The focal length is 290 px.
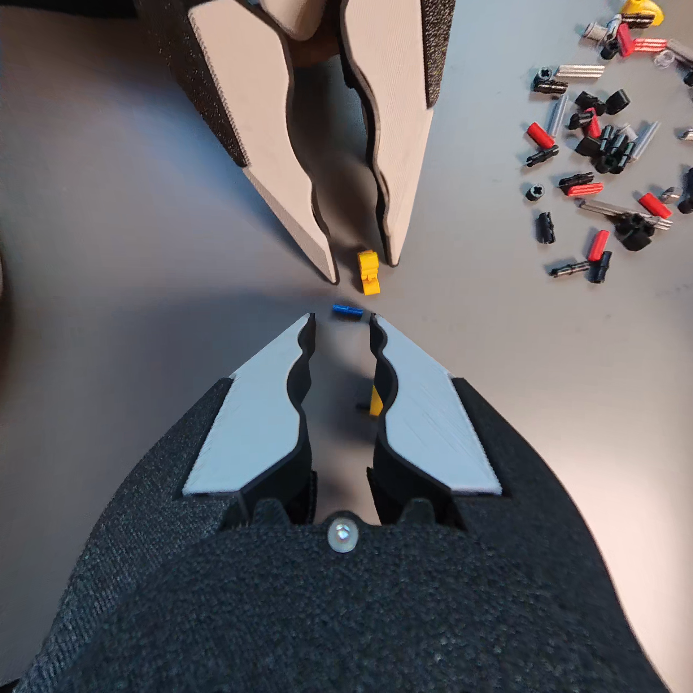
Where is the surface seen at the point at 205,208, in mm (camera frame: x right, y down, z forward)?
(-79, -78, 164)

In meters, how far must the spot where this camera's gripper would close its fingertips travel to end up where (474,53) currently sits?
0.17

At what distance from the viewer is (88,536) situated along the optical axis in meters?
0.15

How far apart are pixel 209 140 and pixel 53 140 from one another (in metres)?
0.09

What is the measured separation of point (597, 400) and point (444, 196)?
5.19 inches

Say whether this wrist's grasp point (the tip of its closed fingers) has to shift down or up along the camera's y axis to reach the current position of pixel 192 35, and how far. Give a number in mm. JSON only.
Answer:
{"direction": "up", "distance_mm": 80}

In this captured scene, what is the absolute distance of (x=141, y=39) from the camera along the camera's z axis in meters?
0.17

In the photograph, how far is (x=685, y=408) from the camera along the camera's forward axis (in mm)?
145

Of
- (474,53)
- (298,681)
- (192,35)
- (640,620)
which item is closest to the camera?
(298,681)

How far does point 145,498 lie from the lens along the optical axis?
6.1 cm

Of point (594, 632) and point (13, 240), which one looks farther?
point (13, 240)

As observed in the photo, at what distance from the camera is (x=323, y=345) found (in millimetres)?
155

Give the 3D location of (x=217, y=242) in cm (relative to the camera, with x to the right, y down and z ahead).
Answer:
(-7.2, -5.8, 16.2)

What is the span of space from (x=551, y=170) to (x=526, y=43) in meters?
0.07

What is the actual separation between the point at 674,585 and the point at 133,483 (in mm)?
232

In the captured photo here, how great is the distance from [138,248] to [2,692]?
0.762 ft

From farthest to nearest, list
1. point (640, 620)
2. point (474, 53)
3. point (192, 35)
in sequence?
point (474, 53), point (640, 620), point (192, 35)

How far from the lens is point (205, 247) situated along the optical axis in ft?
0.53

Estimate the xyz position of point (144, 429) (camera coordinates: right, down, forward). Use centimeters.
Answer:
(-10.8, 4.4, 15.6)

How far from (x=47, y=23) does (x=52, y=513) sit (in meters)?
0.29

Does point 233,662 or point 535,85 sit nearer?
point 233,662

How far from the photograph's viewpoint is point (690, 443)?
0.470ft

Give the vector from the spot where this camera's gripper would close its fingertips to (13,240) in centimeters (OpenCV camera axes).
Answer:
(-19.1, -4.6, 1.4)

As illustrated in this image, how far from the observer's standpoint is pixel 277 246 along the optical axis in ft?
0.53

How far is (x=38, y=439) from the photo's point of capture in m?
0.16

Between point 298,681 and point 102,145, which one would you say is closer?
point 298,681

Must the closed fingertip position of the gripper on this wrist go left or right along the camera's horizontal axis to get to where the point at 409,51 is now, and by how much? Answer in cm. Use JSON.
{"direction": "right", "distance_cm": 2.1}
